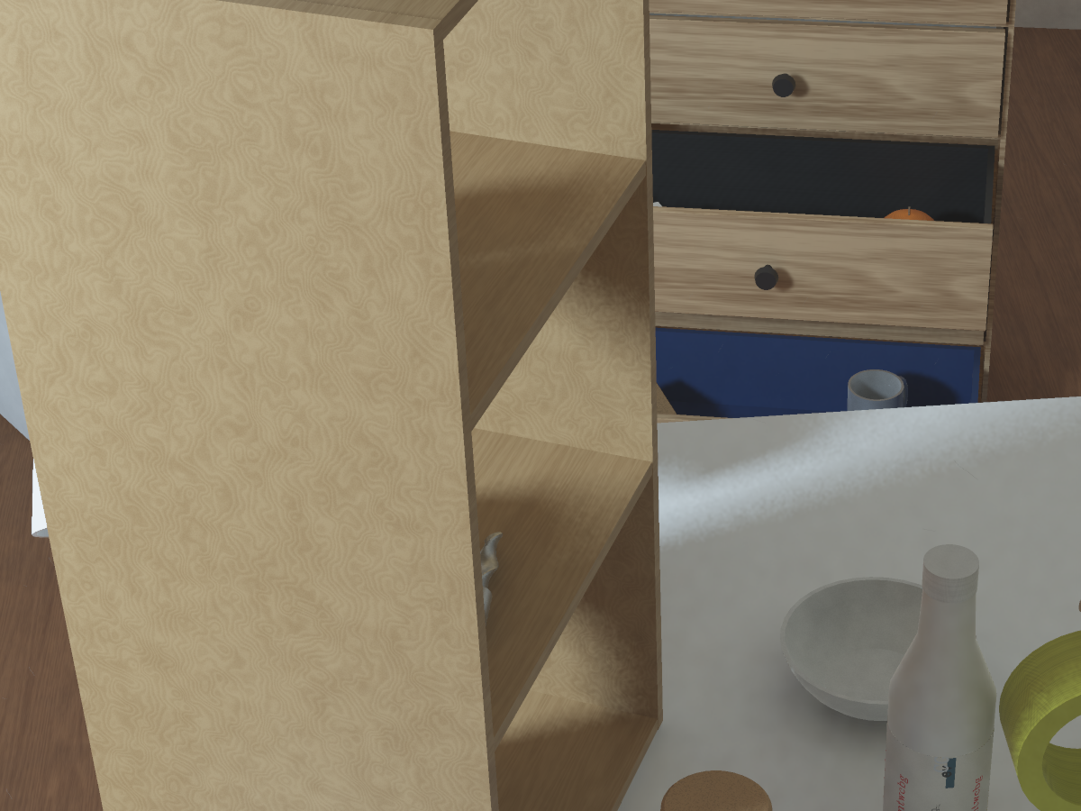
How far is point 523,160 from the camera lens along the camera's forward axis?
1349 mm

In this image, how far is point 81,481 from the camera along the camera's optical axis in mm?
1261

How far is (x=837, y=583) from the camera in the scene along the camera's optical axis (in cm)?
163.3

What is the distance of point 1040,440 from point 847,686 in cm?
31.6

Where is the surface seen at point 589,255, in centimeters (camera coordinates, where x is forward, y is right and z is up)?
(128.1, 2.5, 7.7)

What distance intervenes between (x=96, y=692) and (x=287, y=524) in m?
0.197

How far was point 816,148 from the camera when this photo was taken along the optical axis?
9.893 feet

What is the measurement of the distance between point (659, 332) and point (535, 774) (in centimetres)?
171.3

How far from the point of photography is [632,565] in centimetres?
151.2

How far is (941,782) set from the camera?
1400 millimetres

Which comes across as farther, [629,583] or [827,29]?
[827,29]

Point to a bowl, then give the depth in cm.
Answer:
(851, 642), 163.5 cm

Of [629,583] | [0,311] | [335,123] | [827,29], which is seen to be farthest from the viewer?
[0,311]

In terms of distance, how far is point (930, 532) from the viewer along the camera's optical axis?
68.49 inches

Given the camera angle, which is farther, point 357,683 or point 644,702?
point 644,702

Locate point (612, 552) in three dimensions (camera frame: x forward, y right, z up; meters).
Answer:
(1.512, 0.044, -0.090)

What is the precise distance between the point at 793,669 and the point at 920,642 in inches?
8.00

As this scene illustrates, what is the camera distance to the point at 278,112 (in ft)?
3.556
